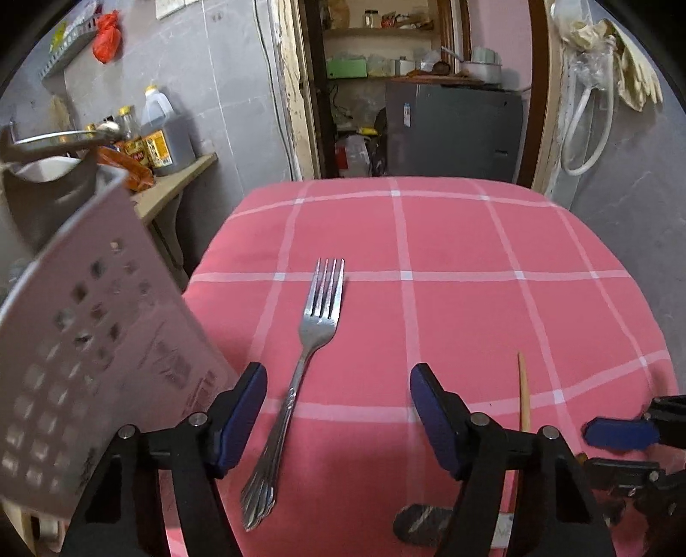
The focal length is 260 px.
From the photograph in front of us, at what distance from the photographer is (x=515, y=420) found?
0.391ft

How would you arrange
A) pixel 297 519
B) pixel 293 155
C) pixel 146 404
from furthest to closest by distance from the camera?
pixel 293 155 > pixel 297 519 > pixel 146 404

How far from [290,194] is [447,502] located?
324 mm

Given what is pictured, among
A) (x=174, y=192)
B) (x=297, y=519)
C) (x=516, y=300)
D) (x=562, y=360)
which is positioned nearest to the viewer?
(x=297, y=519)

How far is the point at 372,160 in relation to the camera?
145.3cm

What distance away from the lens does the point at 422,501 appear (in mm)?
100

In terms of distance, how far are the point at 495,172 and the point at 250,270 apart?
114.3cm

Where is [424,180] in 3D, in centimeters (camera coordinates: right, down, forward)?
(10.5, -14.4, 28.6)

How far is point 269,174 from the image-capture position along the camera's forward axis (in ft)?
2.038

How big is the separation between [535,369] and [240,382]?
17.8 cm

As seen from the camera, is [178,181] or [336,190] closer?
[336,190]

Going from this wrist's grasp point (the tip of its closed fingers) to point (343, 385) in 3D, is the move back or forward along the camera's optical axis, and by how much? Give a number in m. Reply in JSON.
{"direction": "forward", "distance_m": 0.021}

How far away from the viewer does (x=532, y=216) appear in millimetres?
225

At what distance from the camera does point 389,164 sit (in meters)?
1.314

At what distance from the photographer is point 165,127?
0.411 meters

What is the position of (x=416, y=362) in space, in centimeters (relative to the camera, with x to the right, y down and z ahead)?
(4.9, 4.0, 15.6)

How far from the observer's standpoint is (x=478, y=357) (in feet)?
0.498

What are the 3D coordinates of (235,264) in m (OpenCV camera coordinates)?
(-0.097, -0.032, 0.233)

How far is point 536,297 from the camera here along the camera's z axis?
0.564ft

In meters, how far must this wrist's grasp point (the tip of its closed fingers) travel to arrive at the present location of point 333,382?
0.028

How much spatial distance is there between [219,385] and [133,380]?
64 mm

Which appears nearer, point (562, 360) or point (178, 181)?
point (562, 360)

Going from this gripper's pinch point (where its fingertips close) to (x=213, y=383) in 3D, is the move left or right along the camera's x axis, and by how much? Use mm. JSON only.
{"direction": "left", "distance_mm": 66}

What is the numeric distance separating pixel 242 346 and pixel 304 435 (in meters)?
0.077

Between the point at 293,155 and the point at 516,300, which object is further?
the point at 293,155

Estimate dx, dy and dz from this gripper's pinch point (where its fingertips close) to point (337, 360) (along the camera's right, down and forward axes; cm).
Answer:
(-0.1, 0.4, 3.2)

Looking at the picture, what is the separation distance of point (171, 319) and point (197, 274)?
16.0 centimetres
